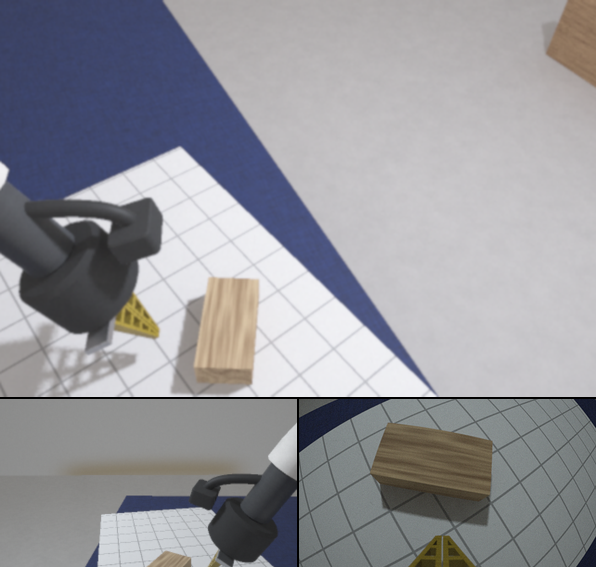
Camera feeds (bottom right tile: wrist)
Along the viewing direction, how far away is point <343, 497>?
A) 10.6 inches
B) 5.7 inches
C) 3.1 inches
B
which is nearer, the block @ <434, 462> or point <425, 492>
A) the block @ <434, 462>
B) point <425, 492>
A
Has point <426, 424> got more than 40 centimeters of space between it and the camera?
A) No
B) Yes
A
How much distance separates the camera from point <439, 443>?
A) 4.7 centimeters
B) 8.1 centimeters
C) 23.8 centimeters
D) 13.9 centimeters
D
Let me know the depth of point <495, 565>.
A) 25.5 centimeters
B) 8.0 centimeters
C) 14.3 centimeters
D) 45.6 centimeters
C
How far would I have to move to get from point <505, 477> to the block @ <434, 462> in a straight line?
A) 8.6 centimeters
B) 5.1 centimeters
A
